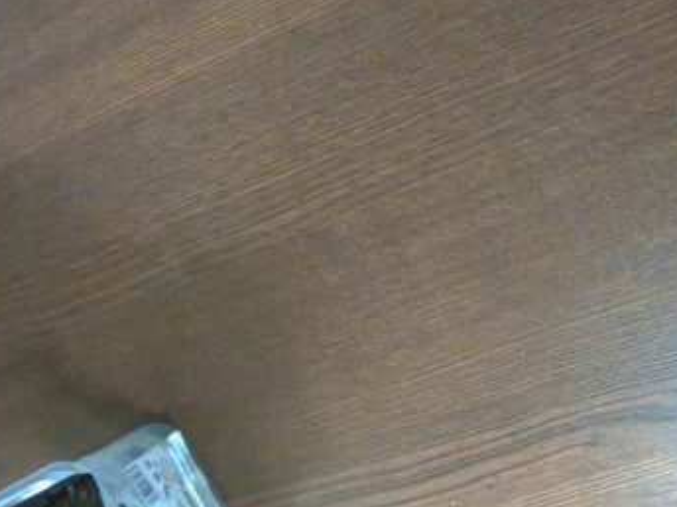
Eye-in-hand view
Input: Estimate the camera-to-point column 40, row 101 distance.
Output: The camera is 40 centimetres from point column 40, row 101.
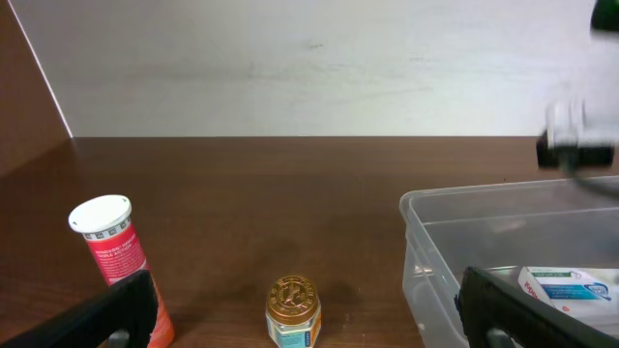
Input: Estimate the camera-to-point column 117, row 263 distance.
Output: The camera is 20 centimetres from point column 117, row 263.
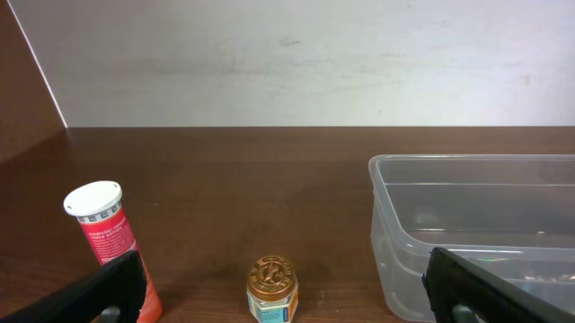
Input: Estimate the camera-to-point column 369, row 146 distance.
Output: The camera is 55 centimetres from point column 369, row 146.
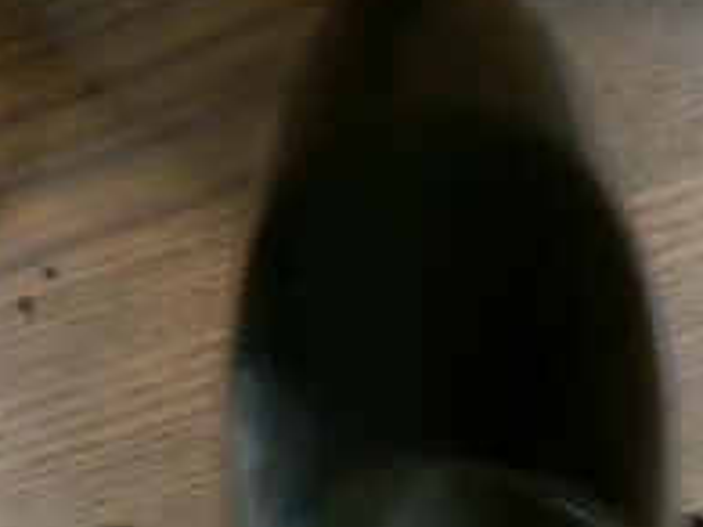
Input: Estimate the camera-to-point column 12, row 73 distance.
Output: The camera is 14 centimetres from point column 12, row 73.
